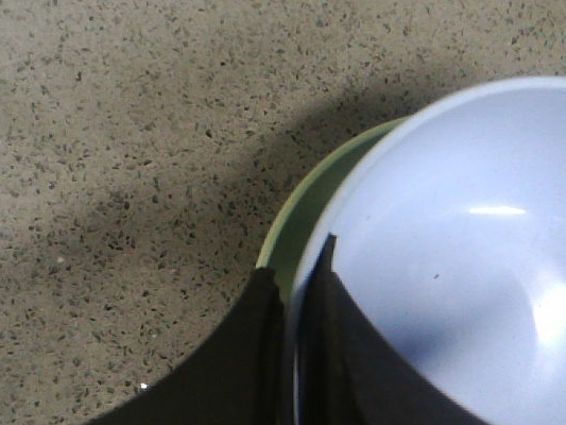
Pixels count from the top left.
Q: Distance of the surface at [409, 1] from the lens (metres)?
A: 0.224 metres
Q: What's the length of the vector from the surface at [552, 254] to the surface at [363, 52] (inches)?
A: 4.3 inches
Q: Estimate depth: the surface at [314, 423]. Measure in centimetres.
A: 9.2 centimetres
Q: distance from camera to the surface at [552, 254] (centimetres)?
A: 17.2 centimetres
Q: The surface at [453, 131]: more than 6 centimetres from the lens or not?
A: Yes
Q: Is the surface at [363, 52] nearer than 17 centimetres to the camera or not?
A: No
